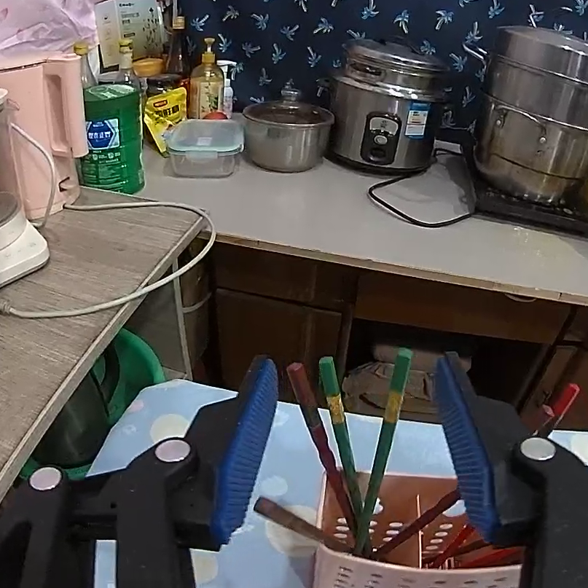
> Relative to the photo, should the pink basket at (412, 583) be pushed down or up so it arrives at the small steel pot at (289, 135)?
Up.
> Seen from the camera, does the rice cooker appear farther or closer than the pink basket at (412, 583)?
Farther.
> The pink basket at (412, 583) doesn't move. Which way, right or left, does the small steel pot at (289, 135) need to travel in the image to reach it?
Right.
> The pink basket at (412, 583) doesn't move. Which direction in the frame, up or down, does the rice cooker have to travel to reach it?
Down.
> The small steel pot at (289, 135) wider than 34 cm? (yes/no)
No.
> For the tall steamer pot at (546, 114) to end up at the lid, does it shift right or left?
Left.
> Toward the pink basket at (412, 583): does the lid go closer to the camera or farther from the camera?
Closer.
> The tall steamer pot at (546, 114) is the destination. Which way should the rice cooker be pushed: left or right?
Right.
